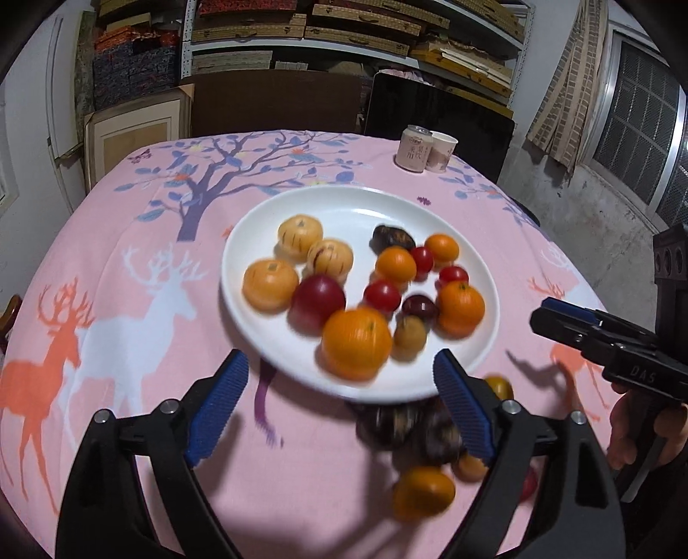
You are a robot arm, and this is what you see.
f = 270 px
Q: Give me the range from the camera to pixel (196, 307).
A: roughly 0.203 meters
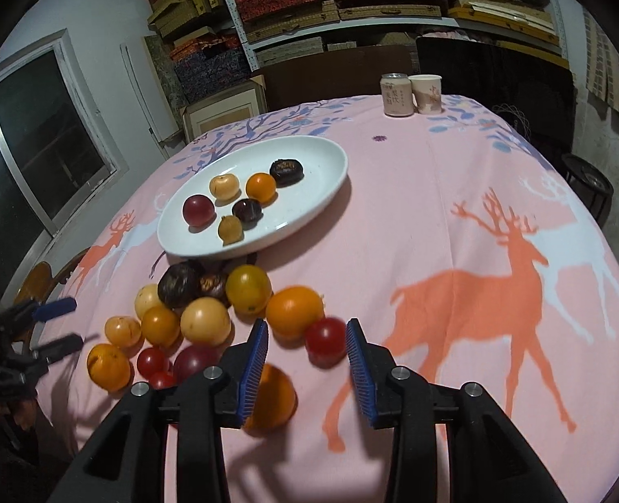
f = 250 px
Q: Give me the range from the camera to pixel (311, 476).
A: roughly 0.100 meters
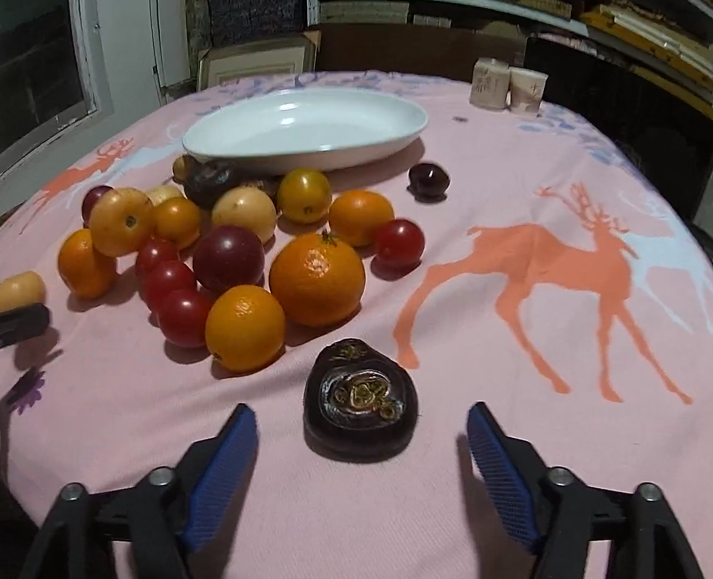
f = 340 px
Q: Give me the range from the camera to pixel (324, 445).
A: roughly 0.111 meters
